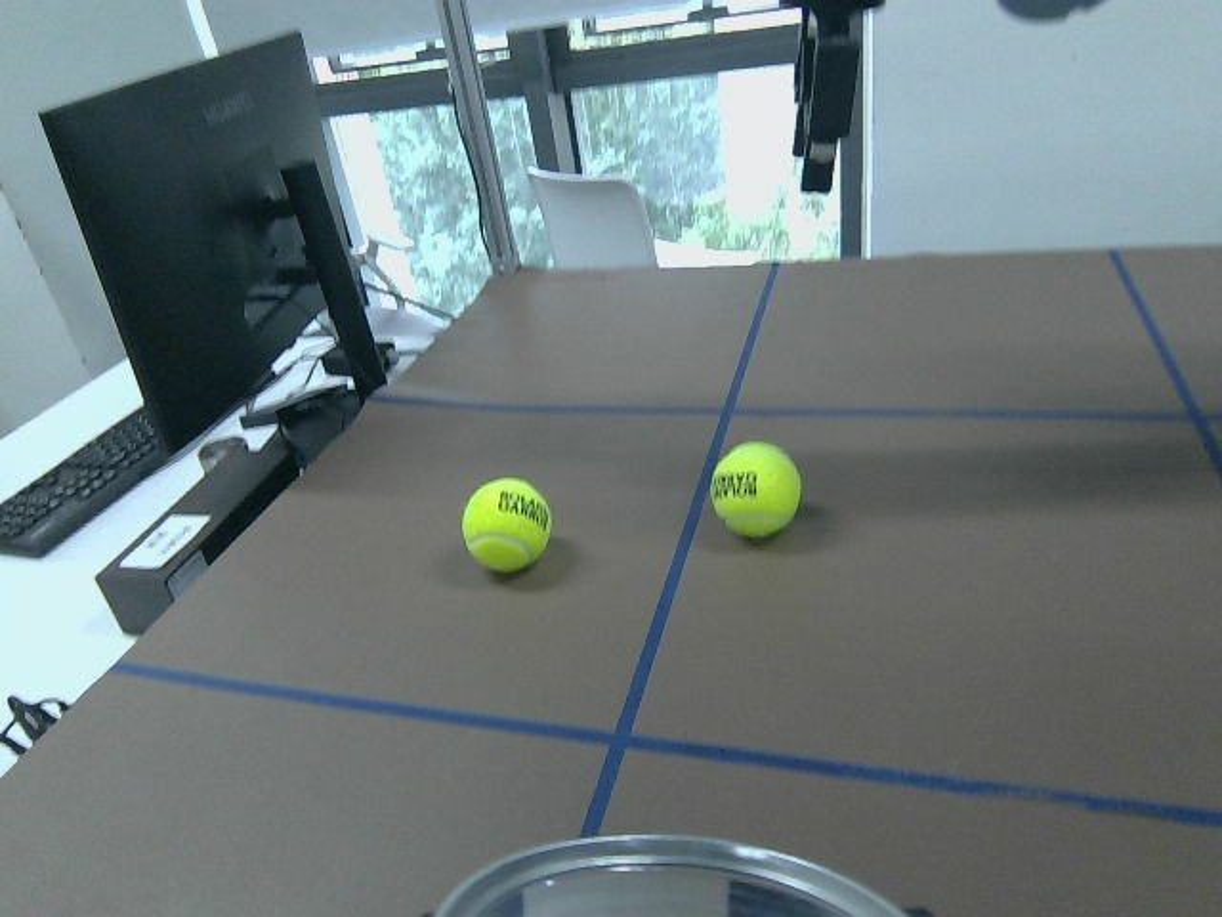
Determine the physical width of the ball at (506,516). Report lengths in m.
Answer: Around 0.067 m.
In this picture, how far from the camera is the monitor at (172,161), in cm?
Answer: Around 85.3 cm.
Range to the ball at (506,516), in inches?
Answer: Around 26.0 in.
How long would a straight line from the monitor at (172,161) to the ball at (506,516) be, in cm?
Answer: Around 51.5 cm.
